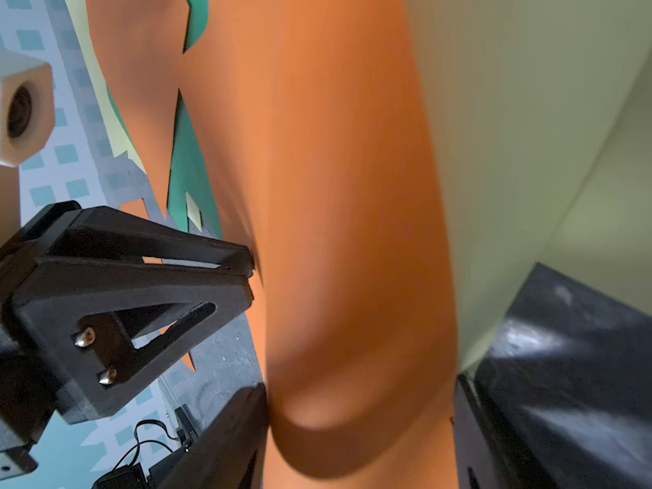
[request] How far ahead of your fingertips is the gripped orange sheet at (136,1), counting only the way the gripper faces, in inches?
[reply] 7.2
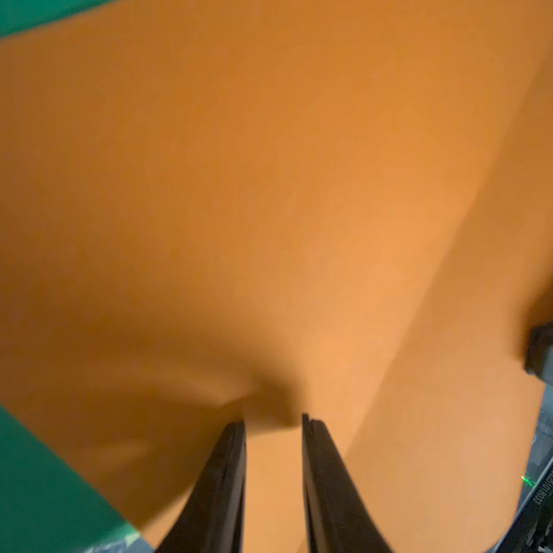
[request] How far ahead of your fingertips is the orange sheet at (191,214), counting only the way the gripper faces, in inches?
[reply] 0.3
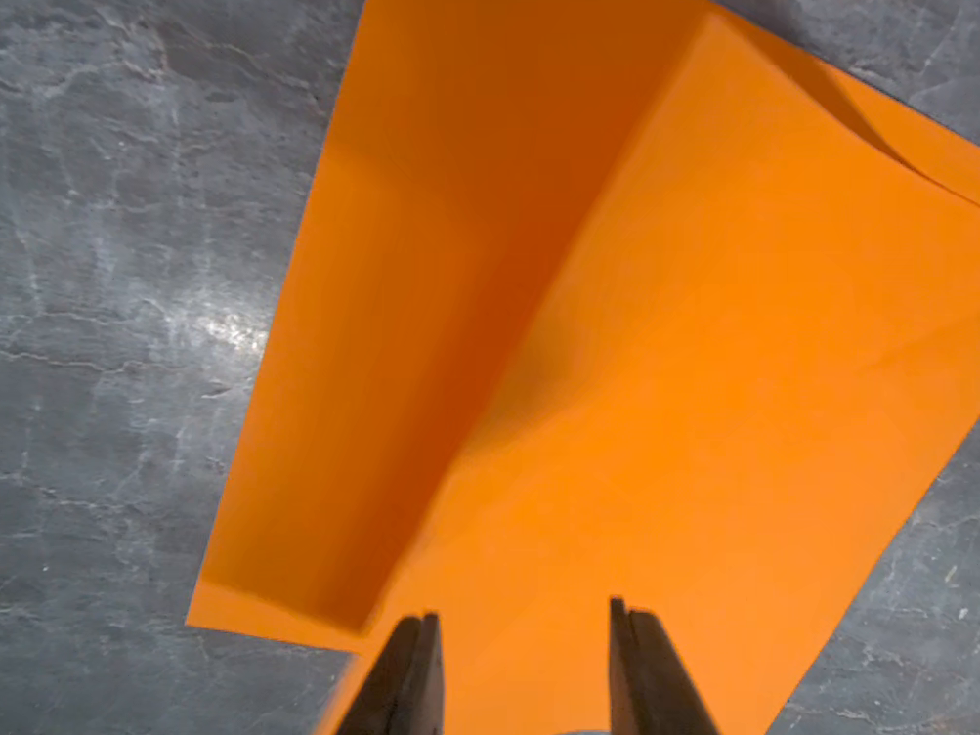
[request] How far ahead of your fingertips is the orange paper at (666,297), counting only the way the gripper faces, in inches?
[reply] 3.5
